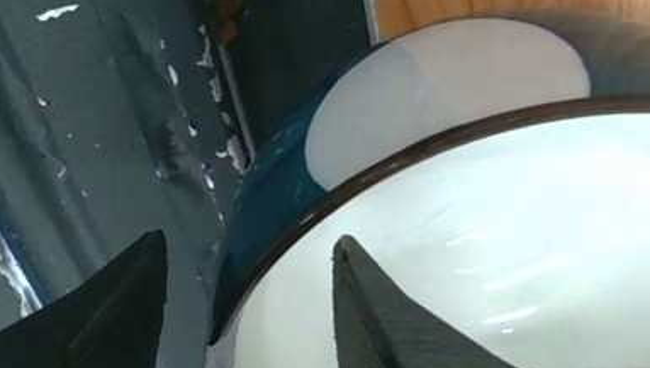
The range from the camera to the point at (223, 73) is 0.156 m.
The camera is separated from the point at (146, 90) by 0.156 m.
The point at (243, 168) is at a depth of 0.171 m.
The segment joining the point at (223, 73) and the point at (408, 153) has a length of 0.071 m.
